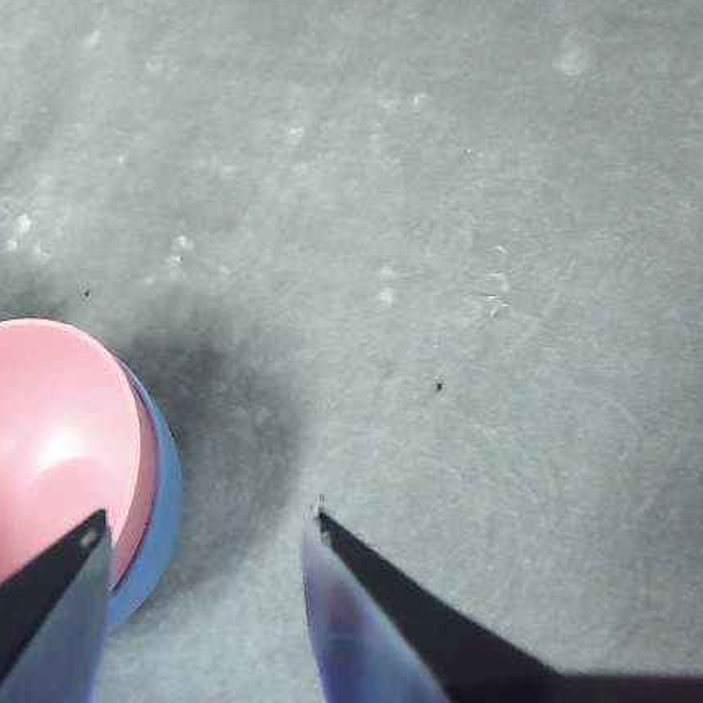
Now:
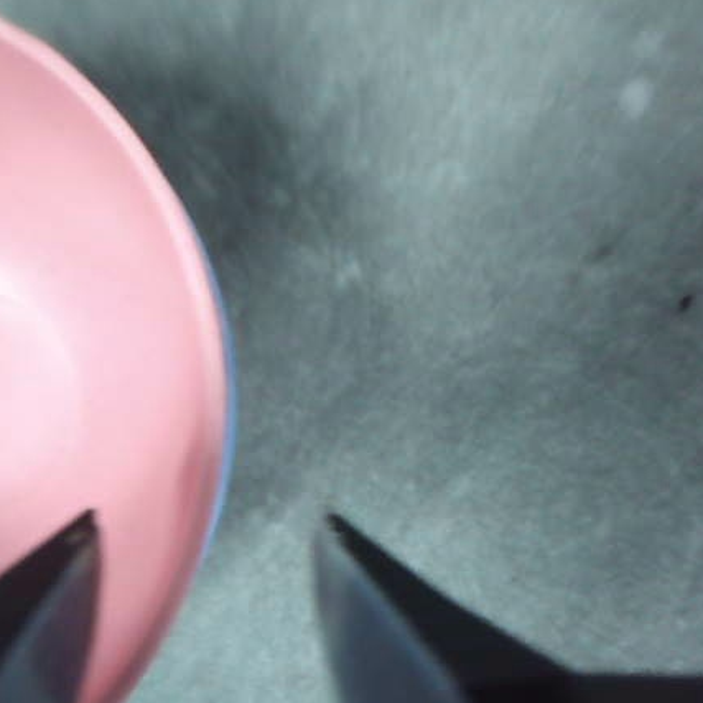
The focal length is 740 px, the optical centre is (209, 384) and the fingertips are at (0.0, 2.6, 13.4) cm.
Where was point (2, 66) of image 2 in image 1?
[66, 343]
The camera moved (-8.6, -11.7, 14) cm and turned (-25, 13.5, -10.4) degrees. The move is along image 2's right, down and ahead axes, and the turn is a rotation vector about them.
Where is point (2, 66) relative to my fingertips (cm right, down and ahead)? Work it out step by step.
In image 1: (66, 343)
Lens distortion: small
Without the rotation = (66, 343) rotated by (25, -13.5, 10.4) degrees = (-120, -84)
Shift in y = -84 - 66 = -150 px
Pixels from centre = -84 - 384 = -468 px
Depth = (focal length · move down - pixels from centre · move ahead) / shift = (740 · (-11.7) - (-468) · 14) / (-150) = (-8658 - (-6552)) / (-150) = -2106 / (-150) = 14.0 cm
Right of the camera = (x - centre x) · depth / focal length = (2 - 209) · 14.0 / 740 = -3.9 cm
Down from the camera = (y - centre y) · depth / focal length = (66 - 384) · 14.0 / 740 = -6.0 cm
Offset = (right, down, depth) - fingertips = (-3.9, -6.0, 14.0) - (0.0, 2.6, 13.4) = (-3.9, -8.6, 0.6) cm
Between the fingers? no
